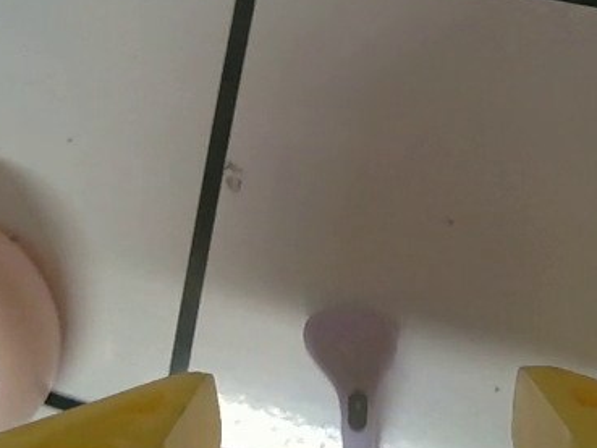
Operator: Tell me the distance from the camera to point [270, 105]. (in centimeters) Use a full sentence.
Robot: The distance from the camera to point [270, 105] comes out to 11.6 centimeters.
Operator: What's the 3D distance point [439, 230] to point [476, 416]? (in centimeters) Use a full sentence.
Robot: A straight line from point [439, 230] to point [476, 416] would be 3.4 centimeters long.
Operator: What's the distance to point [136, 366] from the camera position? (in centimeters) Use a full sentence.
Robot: In this image, the depth of point [136, 366] is roughly 13.4 centimeters.
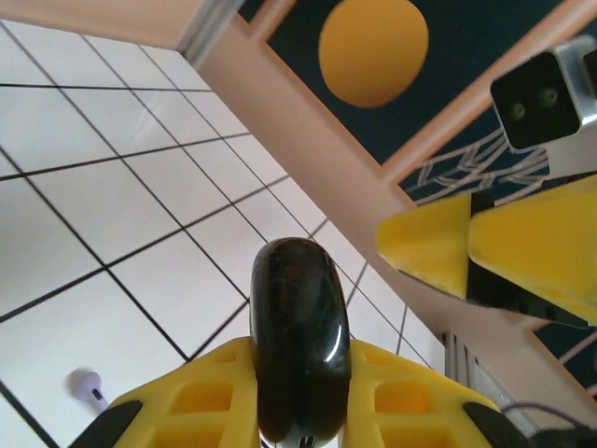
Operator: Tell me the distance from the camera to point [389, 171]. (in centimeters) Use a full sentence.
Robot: The distance from the camera to point [389, 171] comes out to 65.2 centimeters.
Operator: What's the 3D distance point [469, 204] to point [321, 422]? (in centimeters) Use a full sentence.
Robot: A straight line from point [469, 204] to point [321, 422] would be 16.4 centimeters long.
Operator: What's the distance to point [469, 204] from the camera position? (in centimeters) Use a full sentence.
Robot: In this image, the depth of point [469, 204] is roughly 19.9 centimeters.
